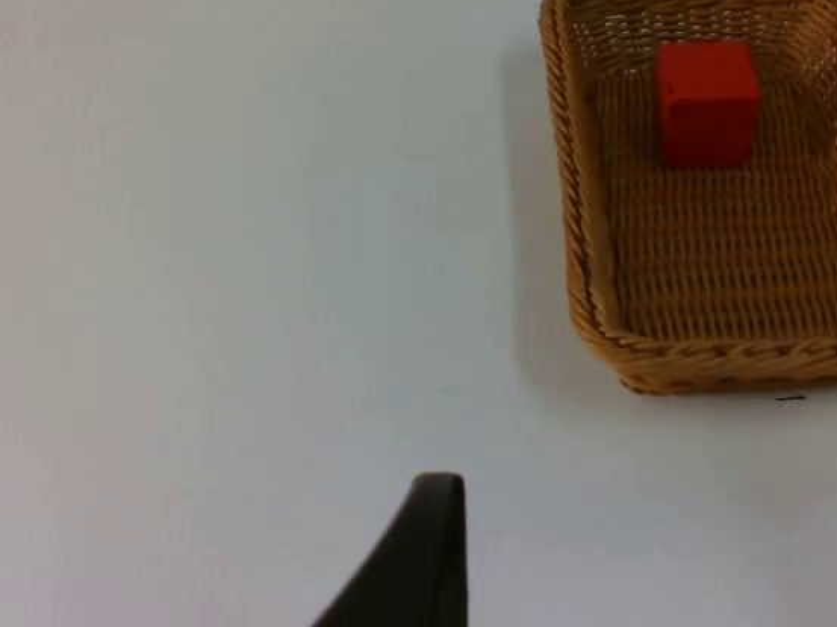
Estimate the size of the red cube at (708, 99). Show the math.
True size ≈ 6.9 cm
Endpoints: (708, 43), (708, 165)
Size in pixels = 165 − 43 = 122 px
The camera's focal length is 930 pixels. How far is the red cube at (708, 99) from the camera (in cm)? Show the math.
Depth = focal length × true size / size in pixels = 930 × 6.9 / 122 = 52.6 cm
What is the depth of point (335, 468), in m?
0.44
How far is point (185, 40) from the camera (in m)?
0.67
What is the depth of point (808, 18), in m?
0.58
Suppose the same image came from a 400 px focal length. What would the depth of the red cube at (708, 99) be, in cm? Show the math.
Depth = focal length × true size / size in pixels = 400 × 6.9 / 122 = 22.6 cm
